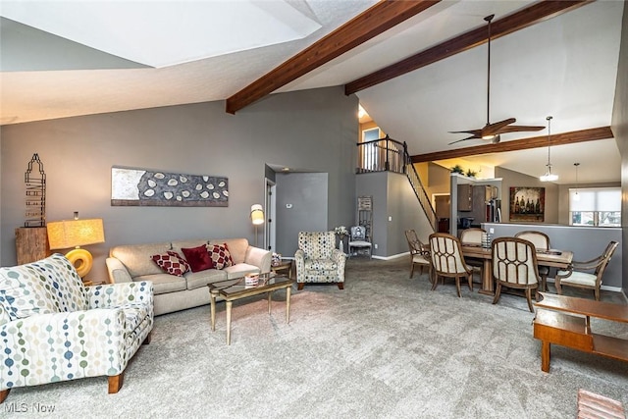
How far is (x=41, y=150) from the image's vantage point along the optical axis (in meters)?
3.23

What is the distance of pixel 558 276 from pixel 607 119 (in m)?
4.55

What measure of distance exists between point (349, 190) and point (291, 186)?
1.74 meters

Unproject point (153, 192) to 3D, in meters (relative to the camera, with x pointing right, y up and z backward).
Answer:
(-2.42, 0.25, -4.11)

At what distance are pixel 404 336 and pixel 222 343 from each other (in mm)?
1850

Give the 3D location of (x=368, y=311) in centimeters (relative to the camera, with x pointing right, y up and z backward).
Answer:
(71, -133, -354)

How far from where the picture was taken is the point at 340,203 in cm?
750

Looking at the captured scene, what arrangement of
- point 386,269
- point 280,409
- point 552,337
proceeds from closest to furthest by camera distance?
point 280,409, point 552,337, point 386,269

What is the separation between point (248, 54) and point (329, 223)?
4694 mm

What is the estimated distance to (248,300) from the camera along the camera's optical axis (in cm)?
389

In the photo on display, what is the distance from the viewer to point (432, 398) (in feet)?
6.23

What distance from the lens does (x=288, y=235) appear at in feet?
23.7

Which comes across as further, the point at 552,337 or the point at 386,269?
the point at 386,269

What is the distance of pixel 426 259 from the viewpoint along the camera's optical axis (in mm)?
5039

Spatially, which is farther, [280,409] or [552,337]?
[552,337]

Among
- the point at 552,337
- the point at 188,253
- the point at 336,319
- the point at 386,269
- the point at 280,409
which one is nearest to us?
the point at 280,409

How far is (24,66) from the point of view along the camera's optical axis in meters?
1.98

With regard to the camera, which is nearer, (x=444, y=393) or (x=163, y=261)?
(x=444, y=393)

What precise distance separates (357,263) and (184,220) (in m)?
4.09

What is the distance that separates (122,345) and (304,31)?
3.39m

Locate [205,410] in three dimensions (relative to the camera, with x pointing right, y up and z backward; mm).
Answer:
(-708, -1313, -1778)

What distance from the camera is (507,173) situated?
10.4 meters

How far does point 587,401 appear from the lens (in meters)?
1.53
